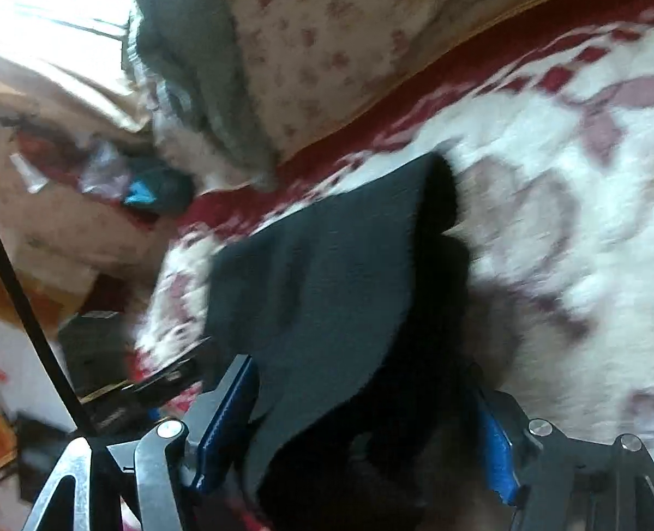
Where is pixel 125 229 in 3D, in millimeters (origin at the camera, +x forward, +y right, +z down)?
(1492, -1034, -189)

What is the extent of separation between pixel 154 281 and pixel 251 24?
1530 millimetres

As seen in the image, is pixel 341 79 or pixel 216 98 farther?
pixel 216 98

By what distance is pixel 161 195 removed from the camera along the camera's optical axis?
1103 mm

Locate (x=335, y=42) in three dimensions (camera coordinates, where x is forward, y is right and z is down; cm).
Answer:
(34.0, 0.6, -26.8)

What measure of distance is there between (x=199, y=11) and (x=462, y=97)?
1.558ft

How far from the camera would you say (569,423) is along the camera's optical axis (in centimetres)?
7.2

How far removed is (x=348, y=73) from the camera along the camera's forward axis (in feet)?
1.19

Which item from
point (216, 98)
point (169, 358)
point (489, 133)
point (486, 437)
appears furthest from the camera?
point (169, 358)

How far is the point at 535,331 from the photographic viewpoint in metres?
0.10

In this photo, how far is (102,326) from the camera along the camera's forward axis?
0.861 feet

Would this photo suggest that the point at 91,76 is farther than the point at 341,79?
Yes

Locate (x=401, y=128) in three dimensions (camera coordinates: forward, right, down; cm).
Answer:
(27.6, 6.5, -12.1)

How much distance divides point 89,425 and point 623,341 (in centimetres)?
30.3

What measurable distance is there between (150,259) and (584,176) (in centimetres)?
183.0

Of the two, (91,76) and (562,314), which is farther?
(91,76)

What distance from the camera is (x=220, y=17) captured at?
41.2 centimetres

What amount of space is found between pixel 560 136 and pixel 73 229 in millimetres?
1960

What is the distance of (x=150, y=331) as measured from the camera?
75.9 cm

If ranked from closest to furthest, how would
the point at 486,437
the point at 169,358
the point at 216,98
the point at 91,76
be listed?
the point at 486,437, the point at 216,98, the point at 169,358, the point at 91,76

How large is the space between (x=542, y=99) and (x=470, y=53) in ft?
0.45

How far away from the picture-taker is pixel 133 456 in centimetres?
6.5

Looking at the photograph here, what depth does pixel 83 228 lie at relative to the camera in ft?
4.70
